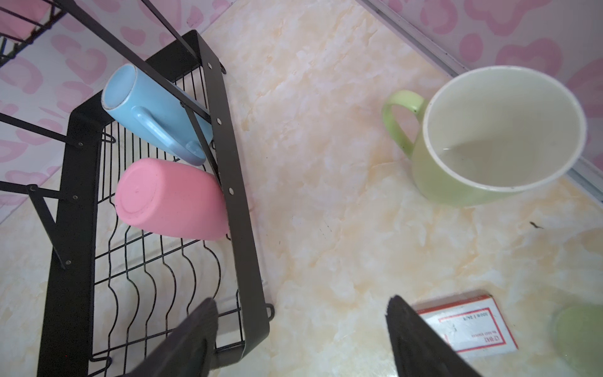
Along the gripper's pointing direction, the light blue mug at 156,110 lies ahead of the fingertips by 18.5 cm.
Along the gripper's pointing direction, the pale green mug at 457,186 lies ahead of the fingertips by 6.4 cm.
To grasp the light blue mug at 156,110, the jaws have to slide left.
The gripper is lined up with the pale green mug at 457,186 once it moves 10.4 cm right and 2.7 cm up.
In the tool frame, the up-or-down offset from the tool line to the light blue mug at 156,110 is 5.6 cm up.
